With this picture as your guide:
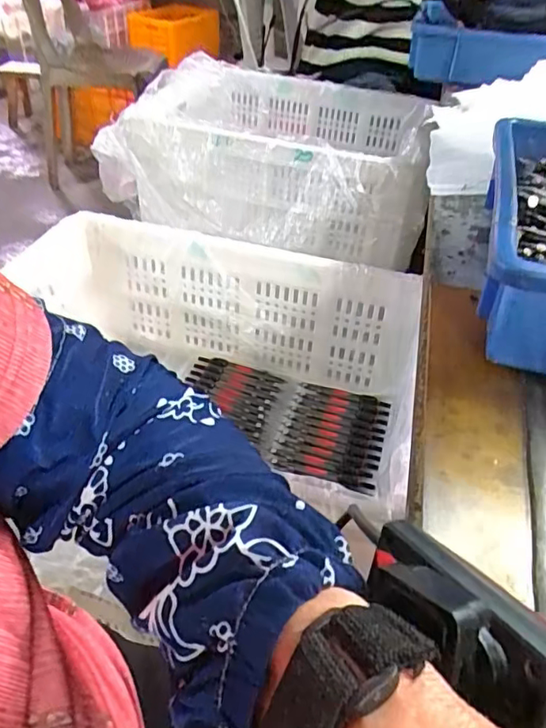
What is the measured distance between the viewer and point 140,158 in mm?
913

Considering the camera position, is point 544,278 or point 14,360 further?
point 544,278

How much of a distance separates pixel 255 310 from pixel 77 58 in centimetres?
167.5

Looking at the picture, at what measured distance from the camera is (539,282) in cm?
29.3

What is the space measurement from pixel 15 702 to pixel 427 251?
41.6cm

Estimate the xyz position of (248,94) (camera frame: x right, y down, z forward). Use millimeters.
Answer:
(-46, -510, 1070)

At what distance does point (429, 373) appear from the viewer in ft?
1.126

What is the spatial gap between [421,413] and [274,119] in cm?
94.0

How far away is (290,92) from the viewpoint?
1.021 m

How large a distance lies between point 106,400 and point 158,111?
82.2 cm

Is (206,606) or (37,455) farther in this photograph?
(37,455)

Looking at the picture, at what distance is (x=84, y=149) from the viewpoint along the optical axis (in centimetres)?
228.6

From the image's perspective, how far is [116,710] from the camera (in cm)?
30.2

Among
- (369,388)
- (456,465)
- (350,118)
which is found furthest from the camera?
(350,118)

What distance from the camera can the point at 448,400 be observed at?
32.3 centimetres

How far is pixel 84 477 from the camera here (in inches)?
9.39

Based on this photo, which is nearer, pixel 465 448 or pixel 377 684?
pixel 377 684

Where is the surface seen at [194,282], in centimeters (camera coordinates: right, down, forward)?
(-10.3, -10.7, 73.8)

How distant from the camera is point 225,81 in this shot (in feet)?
3.491

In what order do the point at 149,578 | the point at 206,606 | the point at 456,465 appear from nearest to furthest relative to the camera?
the point at 206,606 < the point at 149,578 < the point at 456,465

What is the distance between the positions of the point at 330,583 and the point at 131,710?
0.212 m

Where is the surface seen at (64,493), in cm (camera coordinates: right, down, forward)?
(-8.9, 5.5, 24.0)

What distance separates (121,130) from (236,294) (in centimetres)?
38.5
